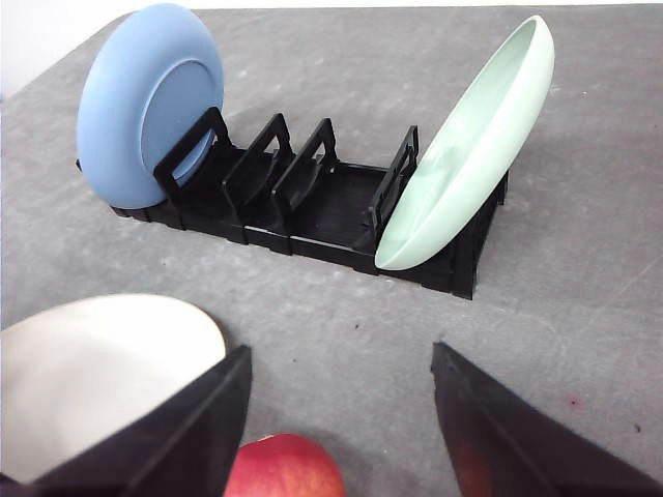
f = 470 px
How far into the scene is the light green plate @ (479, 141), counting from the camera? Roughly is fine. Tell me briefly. Depth: 25cm.
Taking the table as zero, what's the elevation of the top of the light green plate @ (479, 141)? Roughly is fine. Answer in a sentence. Its top is 17cm up.
